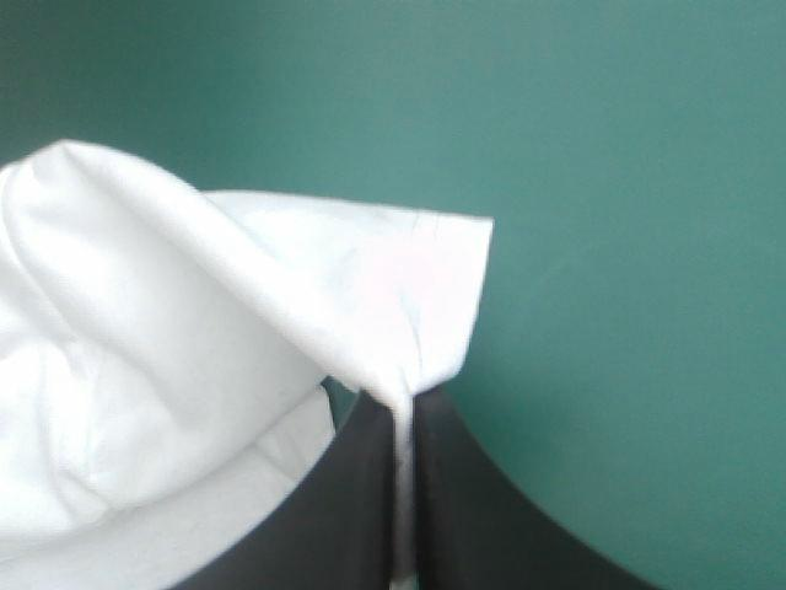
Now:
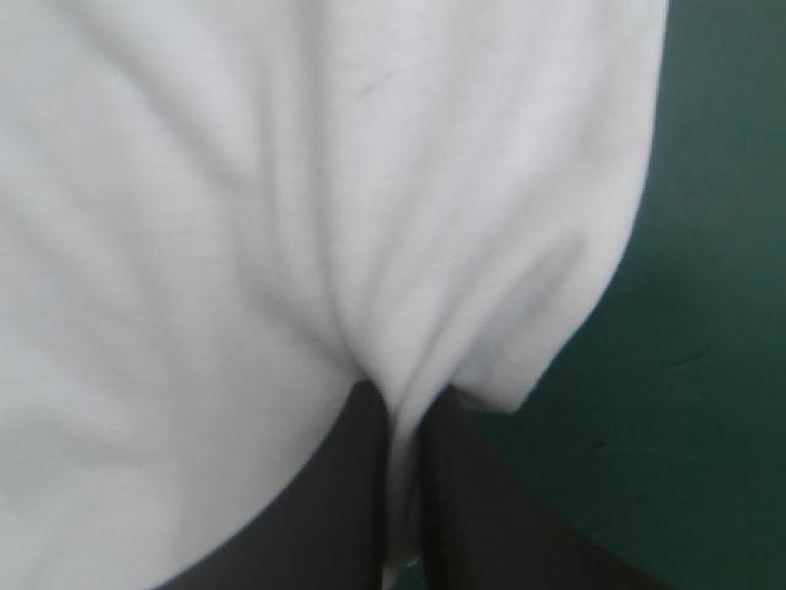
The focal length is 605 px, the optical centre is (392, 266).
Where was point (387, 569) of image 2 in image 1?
on the gripper
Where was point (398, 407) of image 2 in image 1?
moved
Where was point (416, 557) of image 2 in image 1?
on the gripper
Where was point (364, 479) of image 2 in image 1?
on the gripper
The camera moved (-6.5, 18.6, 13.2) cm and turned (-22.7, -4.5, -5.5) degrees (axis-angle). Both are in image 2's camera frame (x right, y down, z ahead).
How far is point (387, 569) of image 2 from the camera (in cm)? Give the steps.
Match in image 1: it moves with the camera, so can't triangulate
Estimated depth ~ 11.2 cm
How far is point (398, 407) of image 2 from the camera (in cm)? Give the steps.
Match in image 1: it moved, so can't triangulate
Estimated depth ~ 11.3 cm
